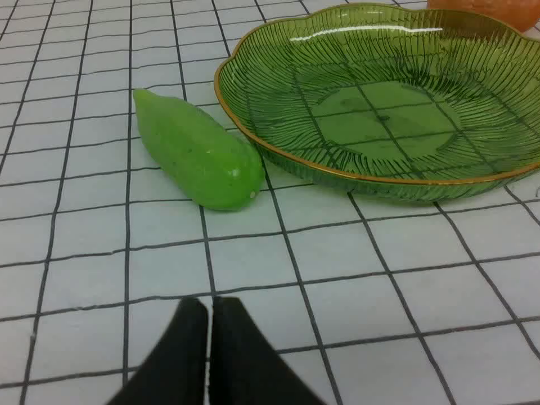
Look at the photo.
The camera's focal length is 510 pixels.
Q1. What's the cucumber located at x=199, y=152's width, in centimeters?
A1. Around 4.8 centimeters

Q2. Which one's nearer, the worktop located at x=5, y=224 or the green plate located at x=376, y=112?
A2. The worktop

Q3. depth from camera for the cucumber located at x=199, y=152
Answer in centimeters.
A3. Around 30.5 centimeters

